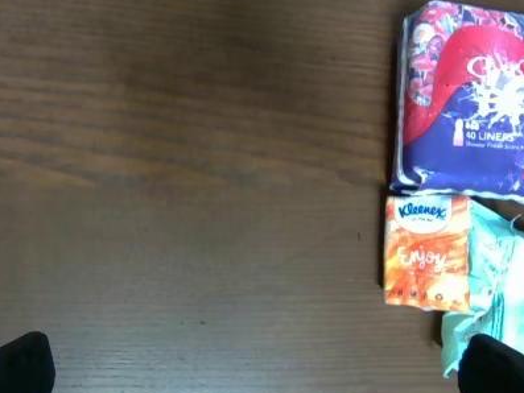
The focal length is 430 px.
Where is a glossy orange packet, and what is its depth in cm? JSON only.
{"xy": [428, 219], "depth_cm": 28.1}
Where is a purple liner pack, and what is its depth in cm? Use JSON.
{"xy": [495, 104], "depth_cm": 26.4}
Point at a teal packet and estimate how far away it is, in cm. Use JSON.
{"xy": [512, 256], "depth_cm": 28.6}
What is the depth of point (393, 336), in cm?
30.6
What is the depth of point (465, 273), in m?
0.272
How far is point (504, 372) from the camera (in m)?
0.078
